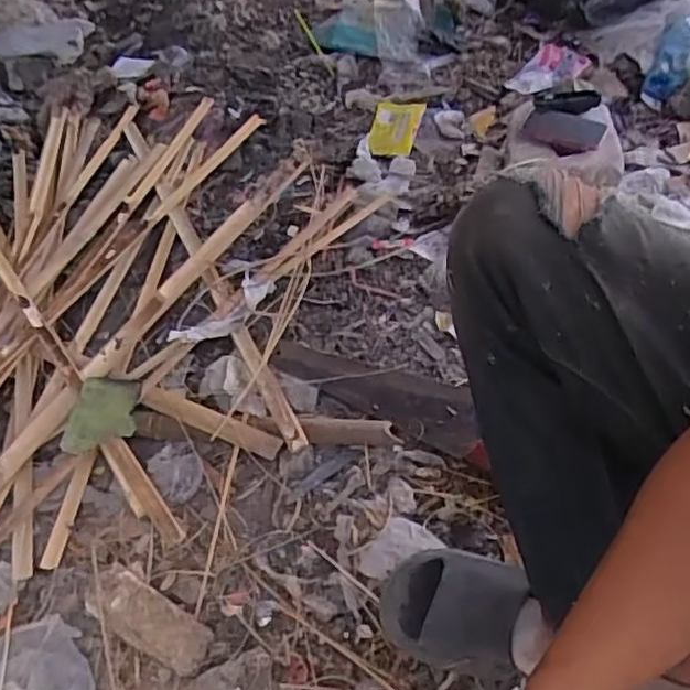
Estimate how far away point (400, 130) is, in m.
1.37
